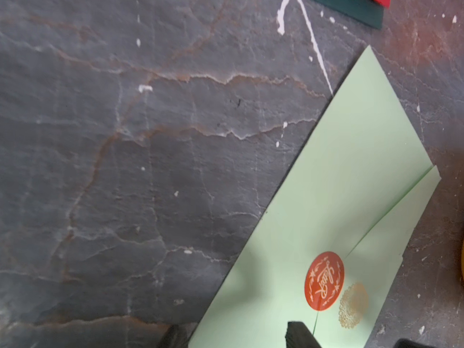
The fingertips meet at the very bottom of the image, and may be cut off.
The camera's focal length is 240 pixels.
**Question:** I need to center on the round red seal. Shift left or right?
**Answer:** Right.

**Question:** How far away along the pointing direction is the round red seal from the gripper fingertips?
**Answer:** 3.7 cm.

